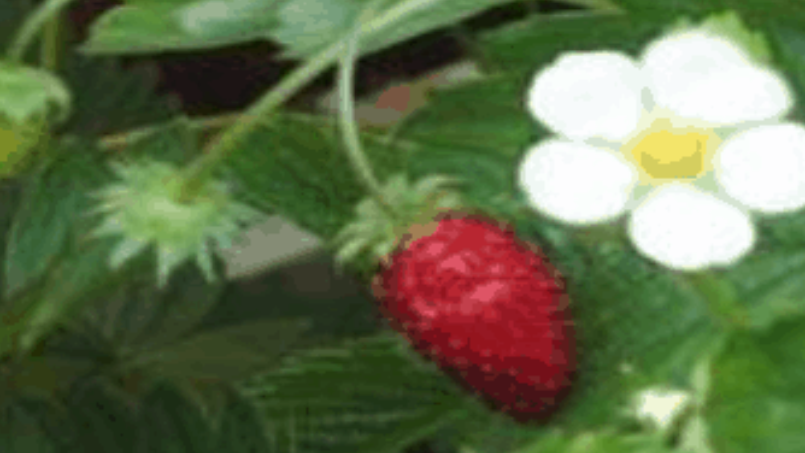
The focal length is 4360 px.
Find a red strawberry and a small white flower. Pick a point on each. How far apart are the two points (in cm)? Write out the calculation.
Red strawberry: at (483, 312), depth ≈ 26.5 cm
Small white flower: at (671, 148), depth ≈ 26.8 cm
Gap in the image plane ≈ 1.5 cm
Depth gap = 26.8 - 26.5 = 0.3 cm
Straight-line distance = √(gap in the image plane² + depth gap²) = √(1.5² + 0.3²) = 1.5 cm
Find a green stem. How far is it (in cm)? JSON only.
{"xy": [365, 32], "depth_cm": 27.6}
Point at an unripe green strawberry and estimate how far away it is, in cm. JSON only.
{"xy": [3, 112], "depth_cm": 28.3}
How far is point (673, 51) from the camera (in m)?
0.265
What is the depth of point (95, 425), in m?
0.313
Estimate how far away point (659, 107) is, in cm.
26.8
